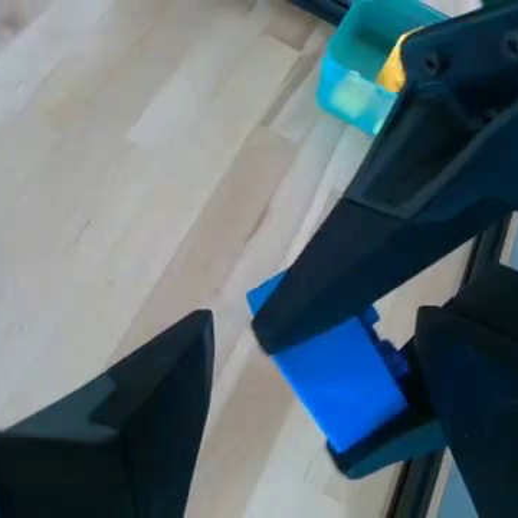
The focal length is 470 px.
[request] What's the grasp width for the blue block located at (337, 373)? In cm, please.
[reply] 2
